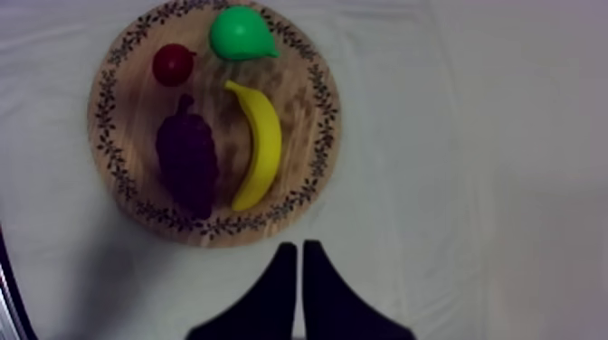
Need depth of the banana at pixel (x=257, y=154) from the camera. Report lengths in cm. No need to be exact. It's about 38 centimeters away.
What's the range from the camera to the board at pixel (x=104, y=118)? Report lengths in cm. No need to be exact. Roughly 33 centimeters from the viewpoint.
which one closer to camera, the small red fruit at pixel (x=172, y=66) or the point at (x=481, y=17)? Closer: the small red fruit at pixel (x=172, y=66)
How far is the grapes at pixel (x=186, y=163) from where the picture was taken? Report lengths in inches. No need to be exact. The camera is 13 inches from the grapes at pixel (x=186, y=163).
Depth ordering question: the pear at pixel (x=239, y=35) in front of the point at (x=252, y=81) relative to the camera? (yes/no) yes
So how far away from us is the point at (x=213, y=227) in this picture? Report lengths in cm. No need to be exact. I'd say 37 centimeters.
